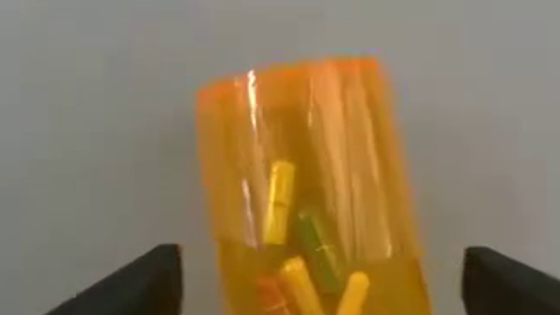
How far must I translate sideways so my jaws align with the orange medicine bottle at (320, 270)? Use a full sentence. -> The side offset from the fingertips to the orange medicine bottle at (320, 270) works out to 0.002 m to the left.
